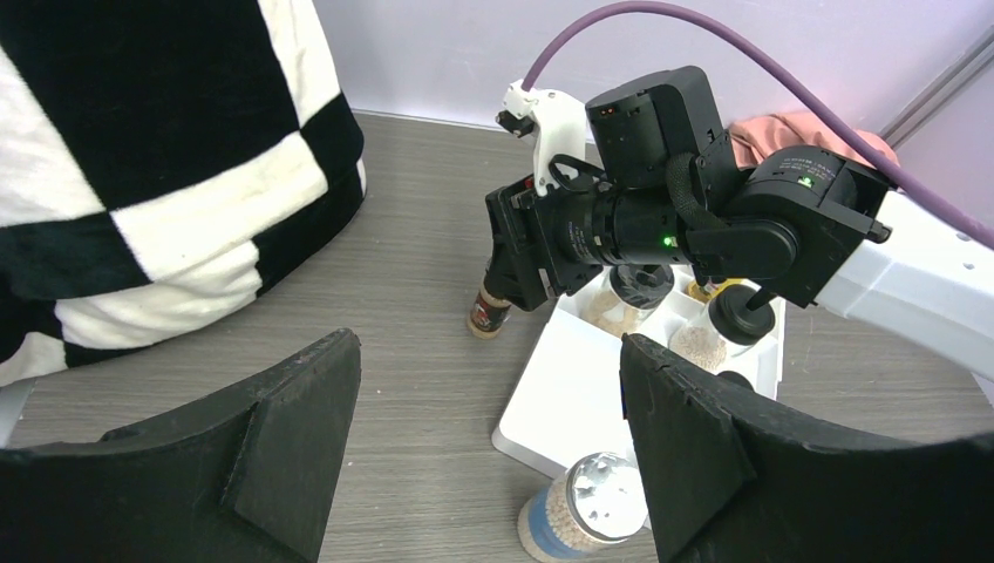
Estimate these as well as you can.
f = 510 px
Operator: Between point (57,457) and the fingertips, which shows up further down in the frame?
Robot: point (57,457)
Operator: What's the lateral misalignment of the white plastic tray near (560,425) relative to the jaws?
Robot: 2.6 inches to the right
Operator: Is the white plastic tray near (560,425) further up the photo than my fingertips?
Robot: no
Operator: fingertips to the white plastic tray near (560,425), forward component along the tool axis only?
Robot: about 5.3 inches
